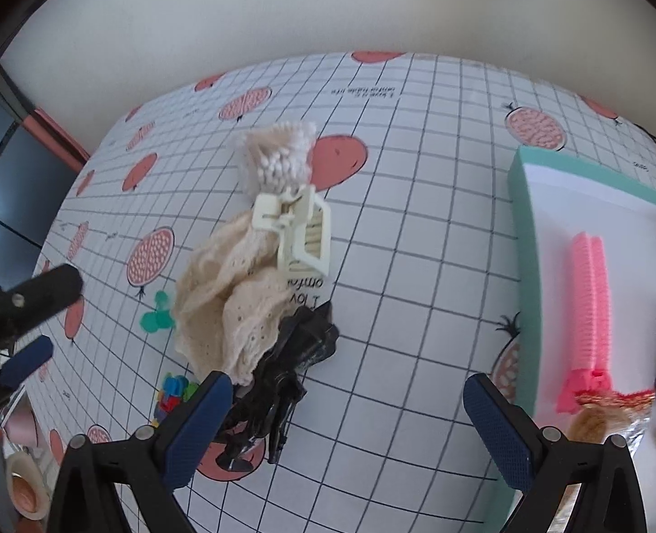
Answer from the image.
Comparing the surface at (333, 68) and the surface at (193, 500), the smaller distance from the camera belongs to the surface at (193, 500).
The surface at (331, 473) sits 4.9 inches from the camera.
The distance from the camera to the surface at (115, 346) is 8.1 inches.
